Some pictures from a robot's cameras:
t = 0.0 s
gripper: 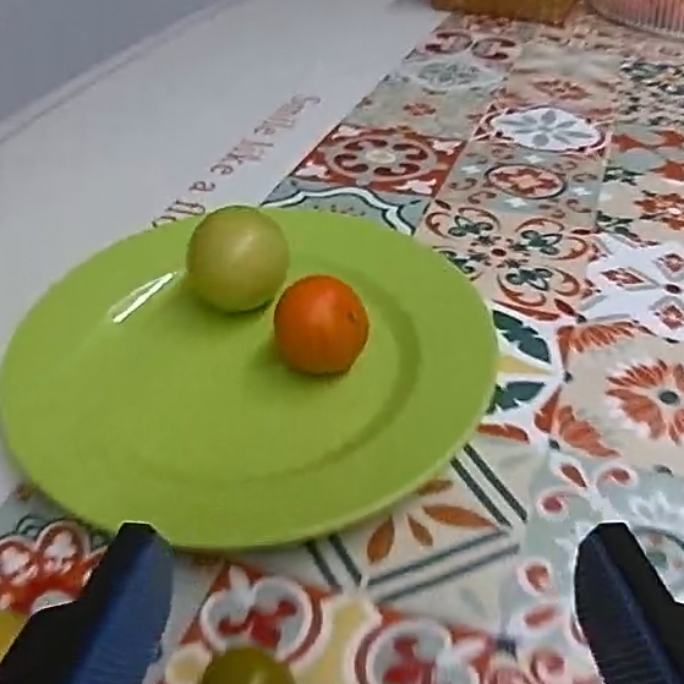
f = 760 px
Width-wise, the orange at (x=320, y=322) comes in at 4.1 cm.
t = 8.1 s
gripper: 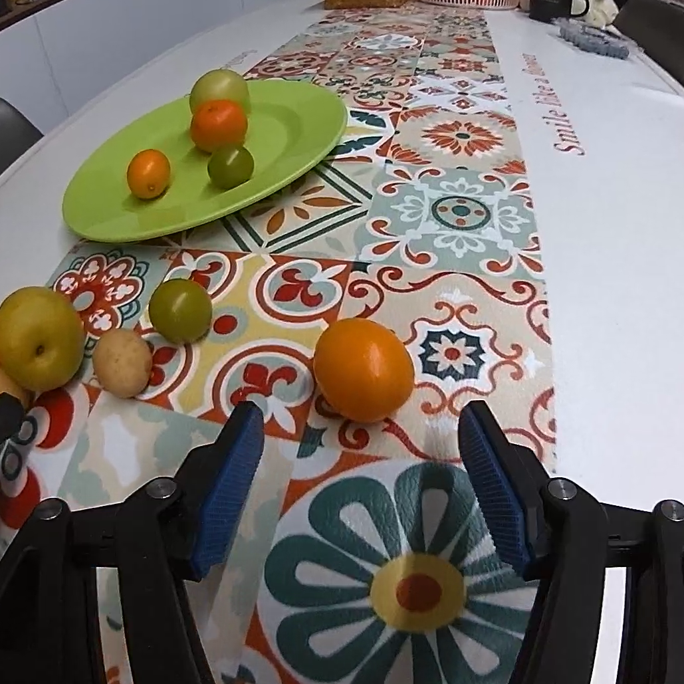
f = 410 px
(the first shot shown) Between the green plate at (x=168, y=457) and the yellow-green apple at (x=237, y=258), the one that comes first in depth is the green plate.
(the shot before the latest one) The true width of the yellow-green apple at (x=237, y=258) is 4.8 cm.
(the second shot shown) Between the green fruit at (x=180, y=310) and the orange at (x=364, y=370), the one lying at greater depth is the green fruit.
